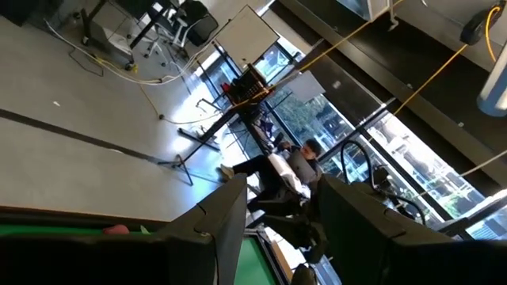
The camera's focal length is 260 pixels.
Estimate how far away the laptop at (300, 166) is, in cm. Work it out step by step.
Real size ≈ 31.7 cm
Edge pixels: (291, 154), (311, 180)
Size in pixels = √((311 - 291)² + (180 - 154)²) = 33 px
Depth = focal length · real size / size in pixels = 260 · 31.7 / 33 = 249.8 cm
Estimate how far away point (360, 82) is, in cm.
341.3
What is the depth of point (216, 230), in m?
0.07
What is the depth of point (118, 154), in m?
1.91
